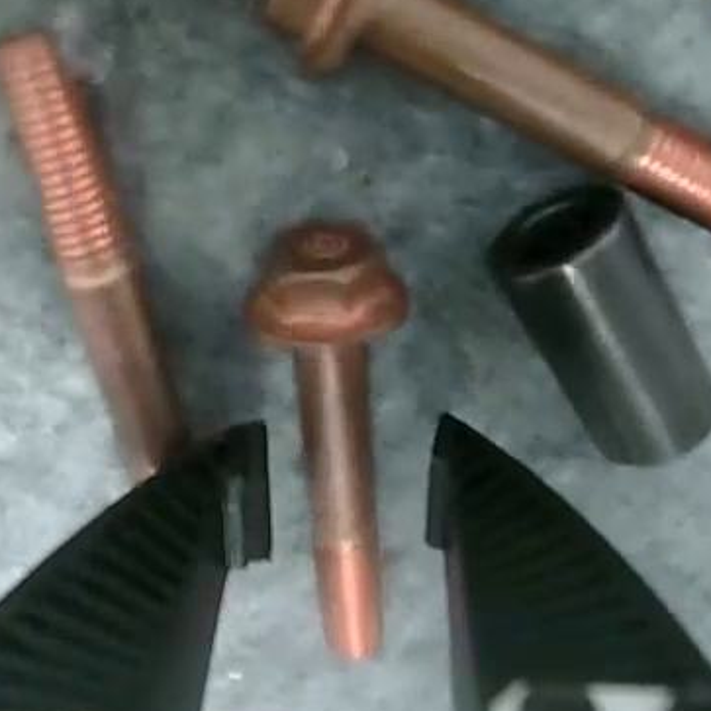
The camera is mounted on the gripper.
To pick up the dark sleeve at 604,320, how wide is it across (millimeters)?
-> 16 mm
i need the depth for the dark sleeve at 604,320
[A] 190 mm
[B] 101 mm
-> B
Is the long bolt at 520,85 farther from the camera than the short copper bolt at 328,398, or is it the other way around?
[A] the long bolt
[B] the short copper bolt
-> B
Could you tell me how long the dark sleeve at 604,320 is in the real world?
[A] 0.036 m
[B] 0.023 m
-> A
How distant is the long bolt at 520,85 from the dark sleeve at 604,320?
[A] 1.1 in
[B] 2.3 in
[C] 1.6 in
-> A
